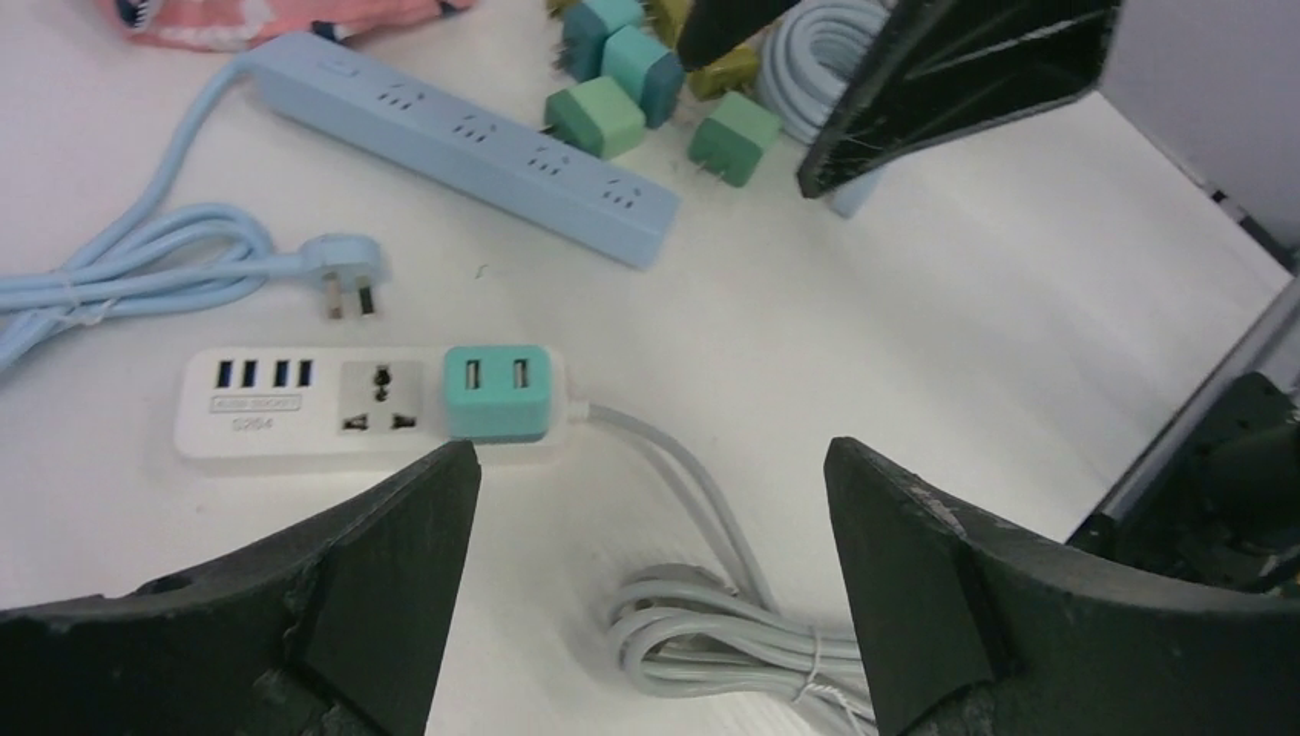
Would a robot that believes the plug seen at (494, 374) is further right than the white power strip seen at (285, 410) in this view be mistaken?
1) no
2) yes
Answer: 1
If an outpainting tool extended the scene outward past the white power strip, away from the plug, which border would grow, right or left?
1) left
2) right
Answer: 1
